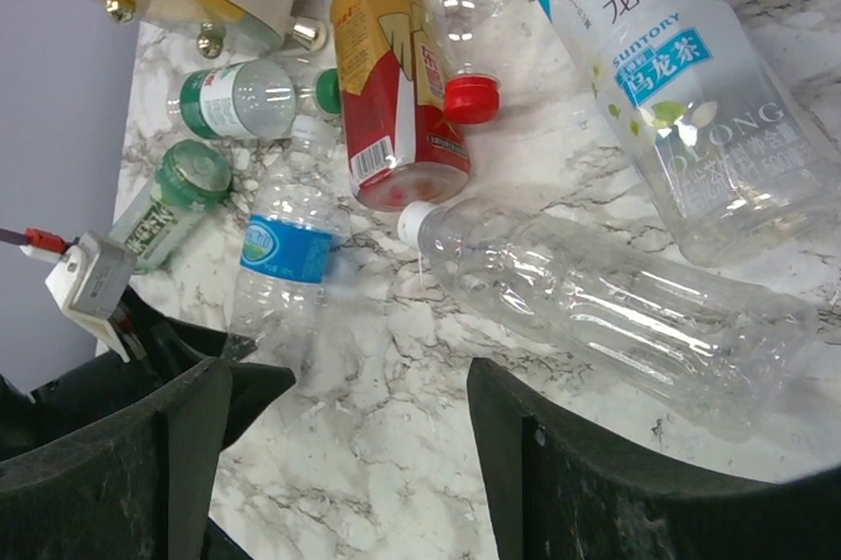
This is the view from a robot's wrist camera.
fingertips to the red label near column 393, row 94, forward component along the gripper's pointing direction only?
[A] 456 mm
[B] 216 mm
B
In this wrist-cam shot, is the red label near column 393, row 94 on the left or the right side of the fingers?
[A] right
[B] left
A
